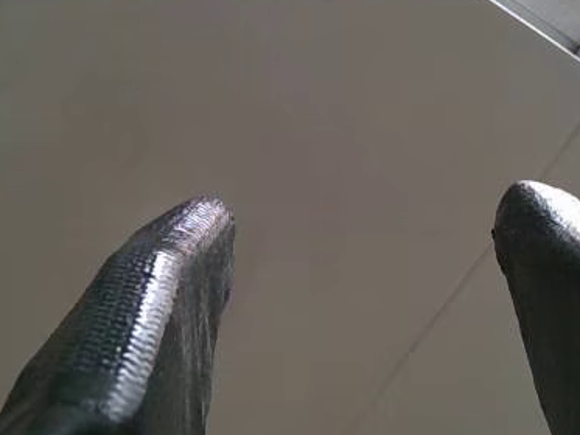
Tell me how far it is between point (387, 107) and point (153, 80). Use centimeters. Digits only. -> 8.8
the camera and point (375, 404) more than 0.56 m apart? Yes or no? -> No.
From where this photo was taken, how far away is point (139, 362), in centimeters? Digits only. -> 6.2
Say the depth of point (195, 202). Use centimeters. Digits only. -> 10.1
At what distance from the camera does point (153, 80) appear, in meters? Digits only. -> 0.231
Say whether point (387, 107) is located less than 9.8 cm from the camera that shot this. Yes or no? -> No.
